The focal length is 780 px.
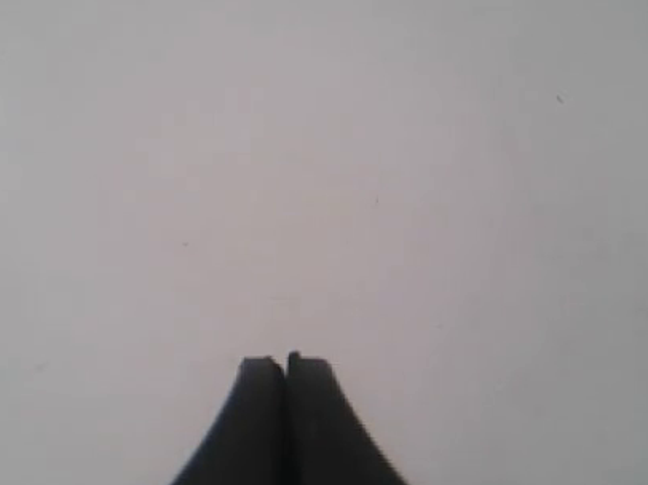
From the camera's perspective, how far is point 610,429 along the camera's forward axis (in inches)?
10.39

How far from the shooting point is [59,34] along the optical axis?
1.478 feet

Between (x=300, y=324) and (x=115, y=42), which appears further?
(x=115, y=42)

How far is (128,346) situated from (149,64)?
198 millimetres

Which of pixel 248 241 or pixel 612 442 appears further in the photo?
pixel 248 241

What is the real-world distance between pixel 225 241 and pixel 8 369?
0.320 ft

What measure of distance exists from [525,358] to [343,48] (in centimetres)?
22.1

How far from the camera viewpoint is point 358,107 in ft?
1.301

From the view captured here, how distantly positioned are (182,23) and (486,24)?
6.95 inches

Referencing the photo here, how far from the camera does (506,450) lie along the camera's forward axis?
25.8 centimetres

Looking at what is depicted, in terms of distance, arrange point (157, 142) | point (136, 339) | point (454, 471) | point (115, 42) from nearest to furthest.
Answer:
point (454, 471) → point (136, 339) → point (157, 142) → point (115, 42)

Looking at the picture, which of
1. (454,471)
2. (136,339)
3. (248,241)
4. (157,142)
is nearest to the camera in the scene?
(454,471)

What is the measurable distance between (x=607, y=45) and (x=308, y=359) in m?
0.267

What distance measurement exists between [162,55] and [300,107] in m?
0.095

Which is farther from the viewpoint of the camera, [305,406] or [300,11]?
[300,11]

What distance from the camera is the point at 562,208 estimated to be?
0.341 m

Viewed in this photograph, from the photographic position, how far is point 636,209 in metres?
0.340

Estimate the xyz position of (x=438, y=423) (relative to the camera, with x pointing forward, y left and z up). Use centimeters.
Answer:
(26.5, -3.7, -5.9)

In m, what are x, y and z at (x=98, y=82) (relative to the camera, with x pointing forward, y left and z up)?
(0.414, 0.122, 0.086)

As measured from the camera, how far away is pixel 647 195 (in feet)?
1.139

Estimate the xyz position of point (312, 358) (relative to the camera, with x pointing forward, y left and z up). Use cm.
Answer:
(28.3, 0.4, -4.1)

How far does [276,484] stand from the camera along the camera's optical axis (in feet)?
0.291

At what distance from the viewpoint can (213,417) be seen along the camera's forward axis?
0.265 m
